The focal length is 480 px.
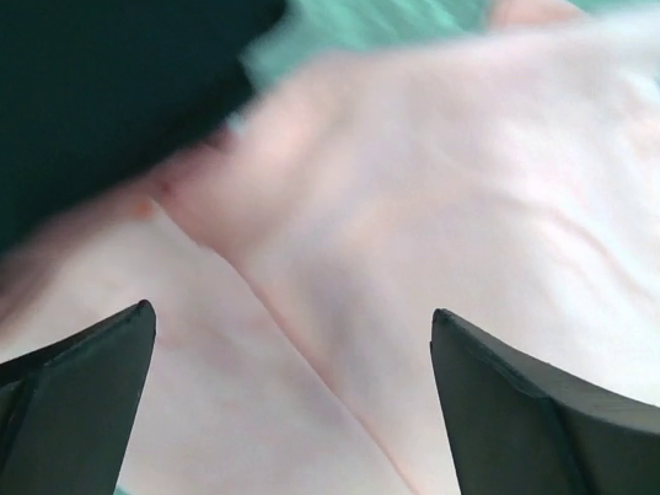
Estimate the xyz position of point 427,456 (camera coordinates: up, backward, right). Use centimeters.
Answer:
(-12.1, -27.6, 5.6)

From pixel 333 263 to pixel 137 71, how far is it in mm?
136

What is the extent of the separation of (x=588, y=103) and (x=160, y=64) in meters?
0.231

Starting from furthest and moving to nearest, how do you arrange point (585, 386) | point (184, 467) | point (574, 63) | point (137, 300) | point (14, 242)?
1. point (574, 63)
2. point (184, 467)
3. point (137, 300)
4. point (14, 242)
5. point (585, 386)

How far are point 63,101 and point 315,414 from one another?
191mm

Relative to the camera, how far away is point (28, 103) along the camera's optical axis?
11.4cm

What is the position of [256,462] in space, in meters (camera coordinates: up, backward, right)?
(-0.112, -0.244, -0.038)

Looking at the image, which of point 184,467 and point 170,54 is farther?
point 184,467

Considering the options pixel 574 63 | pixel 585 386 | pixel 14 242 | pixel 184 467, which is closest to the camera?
pixel 585 386

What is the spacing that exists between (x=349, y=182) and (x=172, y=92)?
0.384 ft

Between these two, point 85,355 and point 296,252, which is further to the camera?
point 296,252

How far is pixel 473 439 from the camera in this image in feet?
0.360

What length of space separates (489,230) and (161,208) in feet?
0.549

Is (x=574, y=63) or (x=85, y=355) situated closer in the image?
(x=85, y=355)

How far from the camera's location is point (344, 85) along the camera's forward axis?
223 millimetres

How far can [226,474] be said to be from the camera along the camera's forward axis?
241 millimetres

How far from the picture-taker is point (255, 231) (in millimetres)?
223

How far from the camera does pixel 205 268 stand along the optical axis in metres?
0.219

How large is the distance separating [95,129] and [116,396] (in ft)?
0.222

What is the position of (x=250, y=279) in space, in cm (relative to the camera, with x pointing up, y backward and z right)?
(-1.5, -22.6, -3.8)

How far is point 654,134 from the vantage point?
0.281m

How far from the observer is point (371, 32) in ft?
0.731

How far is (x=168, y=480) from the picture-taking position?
9.15 inches
